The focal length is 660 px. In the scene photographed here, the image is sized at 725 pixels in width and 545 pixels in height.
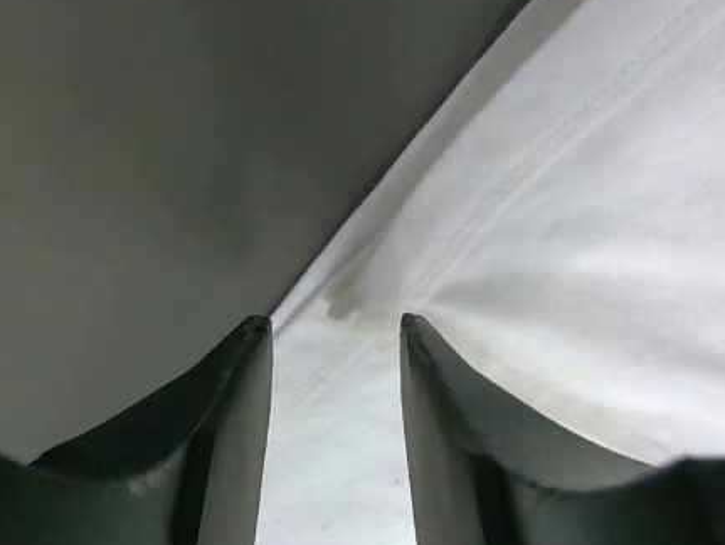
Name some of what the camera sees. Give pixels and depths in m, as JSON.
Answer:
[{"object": "hem", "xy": [335, 330], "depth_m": 0.178}]

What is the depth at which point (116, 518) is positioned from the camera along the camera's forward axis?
48 mm

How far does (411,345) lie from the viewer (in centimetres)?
12.3

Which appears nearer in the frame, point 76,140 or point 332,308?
point 76,140

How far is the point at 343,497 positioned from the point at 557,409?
74mm

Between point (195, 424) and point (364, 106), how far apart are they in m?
0.085

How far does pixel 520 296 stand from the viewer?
174 mm

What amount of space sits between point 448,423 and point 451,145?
7.9 cm

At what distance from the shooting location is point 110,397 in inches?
7.41

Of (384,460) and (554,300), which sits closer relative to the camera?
(554,300)

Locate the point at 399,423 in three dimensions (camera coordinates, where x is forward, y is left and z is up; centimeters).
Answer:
(19.9, -1.1, -4.5)

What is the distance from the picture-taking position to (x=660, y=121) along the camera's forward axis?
0.149 metres

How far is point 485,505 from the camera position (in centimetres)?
6.3

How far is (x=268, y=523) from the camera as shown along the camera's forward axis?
223 millimetres

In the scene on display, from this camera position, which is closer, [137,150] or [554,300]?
[137,150]

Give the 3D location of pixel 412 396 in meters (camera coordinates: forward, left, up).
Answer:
(0.121, -0.009, -0.022)

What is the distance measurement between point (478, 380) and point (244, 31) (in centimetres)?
8.5

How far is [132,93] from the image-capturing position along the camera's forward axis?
0.458 feet
